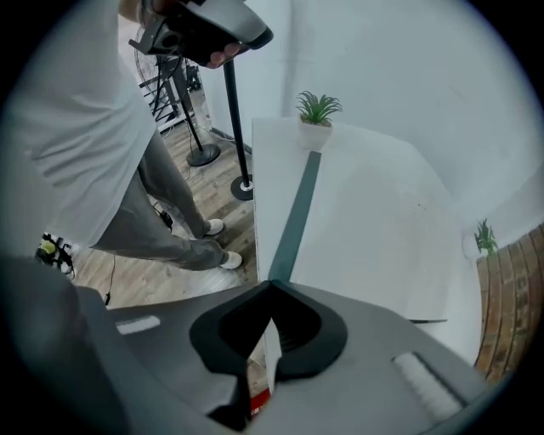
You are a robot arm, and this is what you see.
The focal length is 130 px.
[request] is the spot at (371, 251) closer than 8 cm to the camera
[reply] No
